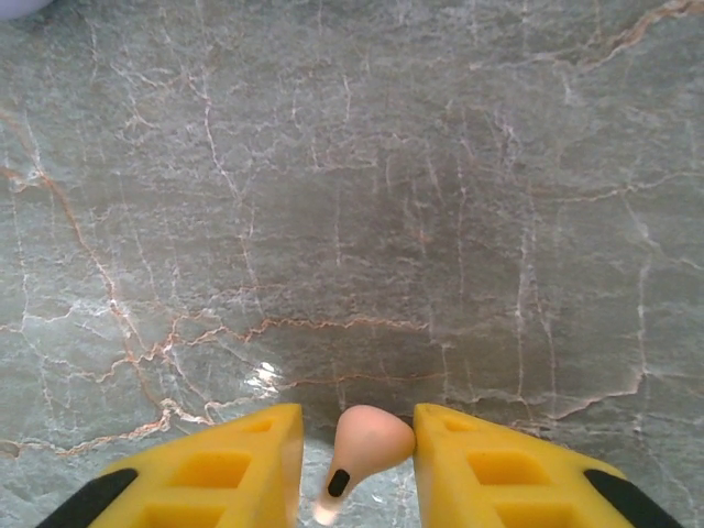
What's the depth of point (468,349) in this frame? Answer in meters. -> It's roughly 0.088m from the lens.
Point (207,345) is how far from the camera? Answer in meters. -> I'd estimate 0.101m.
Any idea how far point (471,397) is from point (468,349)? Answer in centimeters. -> Looks like 1.1cm.
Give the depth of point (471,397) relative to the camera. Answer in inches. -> 3.5in, roughly.
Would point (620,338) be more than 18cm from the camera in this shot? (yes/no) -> No.
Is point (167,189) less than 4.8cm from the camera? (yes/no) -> No.
